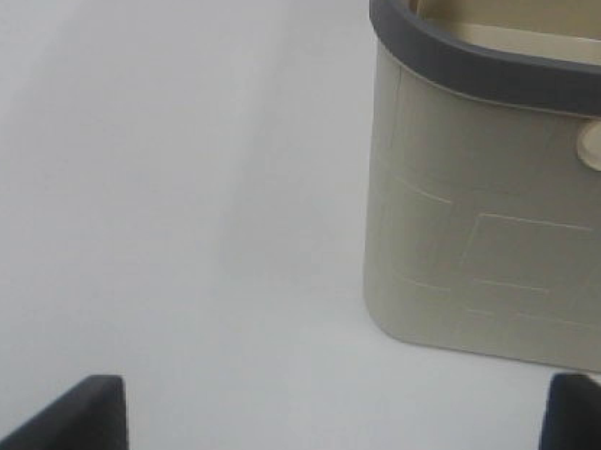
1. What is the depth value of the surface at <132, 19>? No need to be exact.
0.58 m
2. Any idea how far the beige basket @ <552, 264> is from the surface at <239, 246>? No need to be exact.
0.20 m
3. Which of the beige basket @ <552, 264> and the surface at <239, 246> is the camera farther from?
The surface at <239, 246>
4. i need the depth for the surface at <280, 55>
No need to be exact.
0.56 m
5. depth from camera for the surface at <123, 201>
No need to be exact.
0.47 m
